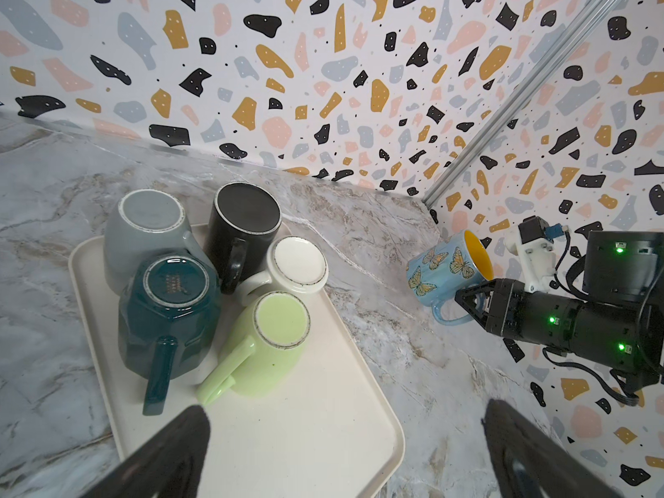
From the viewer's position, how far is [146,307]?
0.219 m

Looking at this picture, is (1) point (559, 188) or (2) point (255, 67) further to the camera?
(1) point (559, 188)

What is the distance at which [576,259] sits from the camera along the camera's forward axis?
0.552 meters

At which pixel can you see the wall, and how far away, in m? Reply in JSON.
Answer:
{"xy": [343, 64], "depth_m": 0.478}

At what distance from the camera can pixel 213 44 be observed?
0.407m

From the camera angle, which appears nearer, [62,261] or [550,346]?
[550,346]

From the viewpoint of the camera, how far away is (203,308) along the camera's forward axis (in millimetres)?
239

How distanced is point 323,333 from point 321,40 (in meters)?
0.416

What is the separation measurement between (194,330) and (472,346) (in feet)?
1.653

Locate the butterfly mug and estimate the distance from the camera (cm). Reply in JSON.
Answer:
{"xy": [447, 262], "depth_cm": 40.6}

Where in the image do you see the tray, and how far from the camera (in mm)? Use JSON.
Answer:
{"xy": [299, 435], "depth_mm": 309}

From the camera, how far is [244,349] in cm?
25.1

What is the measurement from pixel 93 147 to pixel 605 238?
0.612 meters

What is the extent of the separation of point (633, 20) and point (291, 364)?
0.807 metres

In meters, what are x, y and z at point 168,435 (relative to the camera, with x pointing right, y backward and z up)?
(-0.045, -0.078, -0.048)

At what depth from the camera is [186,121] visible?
1.561 ft

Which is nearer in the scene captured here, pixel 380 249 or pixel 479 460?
pixel 479 460

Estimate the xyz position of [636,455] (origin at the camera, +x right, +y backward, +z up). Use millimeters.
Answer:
(555, -458, -351)

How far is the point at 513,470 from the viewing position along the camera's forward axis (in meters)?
0.075

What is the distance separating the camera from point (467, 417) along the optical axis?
429mm
